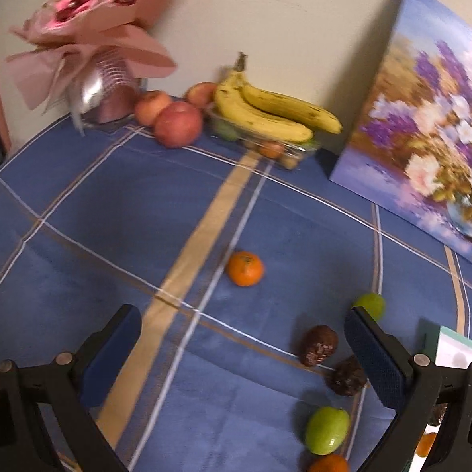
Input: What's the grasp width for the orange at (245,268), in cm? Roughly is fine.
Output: 4 cm.
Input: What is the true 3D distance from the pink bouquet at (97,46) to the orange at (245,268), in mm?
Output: 307 mm.
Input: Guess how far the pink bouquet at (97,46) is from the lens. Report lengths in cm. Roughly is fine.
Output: 18 cm.
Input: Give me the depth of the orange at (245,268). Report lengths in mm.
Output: 237 mm.
